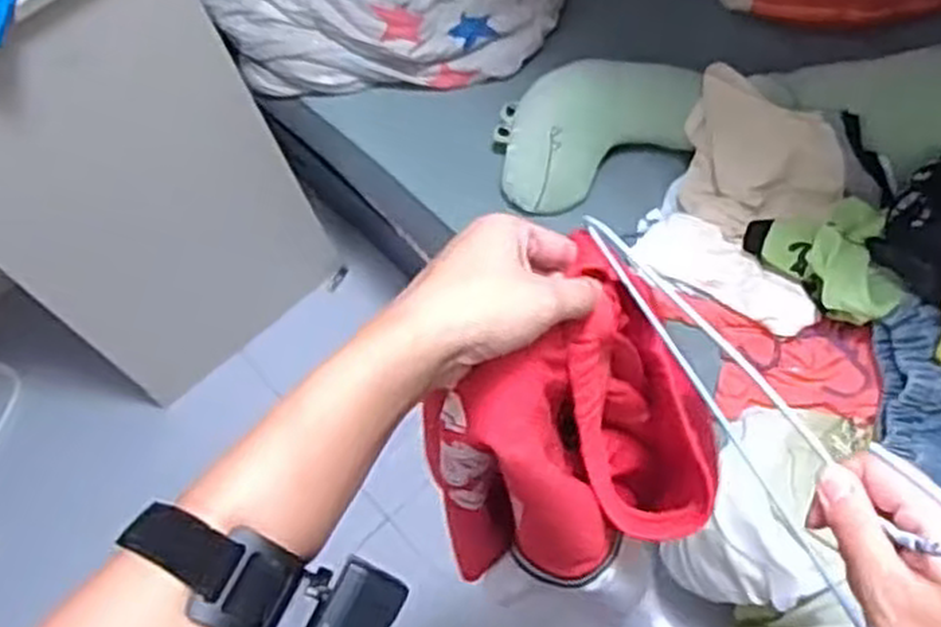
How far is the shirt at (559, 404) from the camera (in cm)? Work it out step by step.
Edges: (575, 232), (575, 587)
True size ≈ 21.2 cm
Size in the image = 587 − 232 = 355 px
Focal length ≈ 910 px
Distance = focal length × true size / size in the image = 910 × 21.2 / 355 = 54.3 cm
